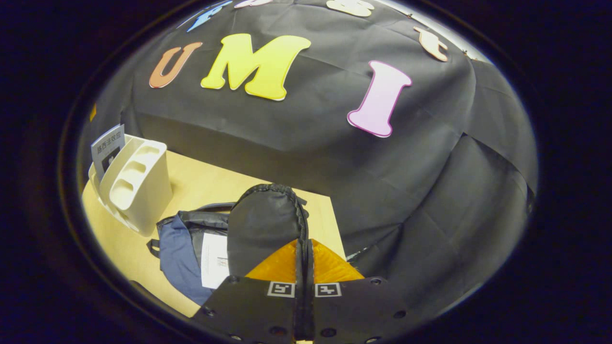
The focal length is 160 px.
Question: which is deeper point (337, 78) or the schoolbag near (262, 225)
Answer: point (337, 78)

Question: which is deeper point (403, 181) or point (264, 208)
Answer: point (403, 181)

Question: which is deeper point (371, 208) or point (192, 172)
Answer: point (371, 208)

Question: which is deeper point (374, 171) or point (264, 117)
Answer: point (374, 171)

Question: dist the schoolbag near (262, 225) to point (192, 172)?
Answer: about 0.581m

